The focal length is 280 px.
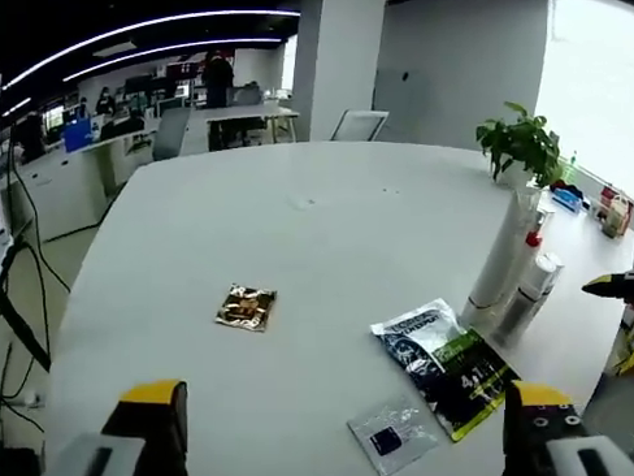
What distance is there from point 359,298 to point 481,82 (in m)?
2.910

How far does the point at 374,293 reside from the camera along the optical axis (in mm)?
351

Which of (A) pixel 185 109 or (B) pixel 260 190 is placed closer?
(B) pixel 260 190

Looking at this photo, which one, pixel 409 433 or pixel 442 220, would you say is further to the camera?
pixel 442 220

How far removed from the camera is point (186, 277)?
0.363 m

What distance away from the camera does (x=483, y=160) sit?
1.244 metres

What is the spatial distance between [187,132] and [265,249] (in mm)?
1954

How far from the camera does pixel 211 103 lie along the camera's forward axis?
3590 millimetres

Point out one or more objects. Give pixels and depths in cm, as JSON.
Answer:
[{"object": "potted plant", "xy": [521, 147], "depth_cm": 73.6}]

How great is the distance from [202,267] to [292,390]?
23.6 centimetres

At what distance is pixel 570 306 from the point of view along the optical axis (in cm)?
31.9

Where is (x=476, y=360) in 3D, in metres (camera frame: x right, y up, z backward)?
(0.177, -0.135, -0.246)

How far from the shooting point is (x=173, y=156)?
1688mm

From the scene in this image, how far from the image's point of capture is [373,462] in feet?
0.548

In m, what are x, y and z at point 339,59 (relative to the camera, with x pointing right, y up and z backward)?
(0.186, 1.889, -2.443)

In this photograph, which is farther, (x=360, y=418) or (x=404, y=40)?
(x=404, y=40)

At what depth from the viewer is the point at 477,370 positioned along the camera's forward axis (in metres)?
0.237

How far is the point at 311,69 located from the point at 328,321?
287.6 centimetres
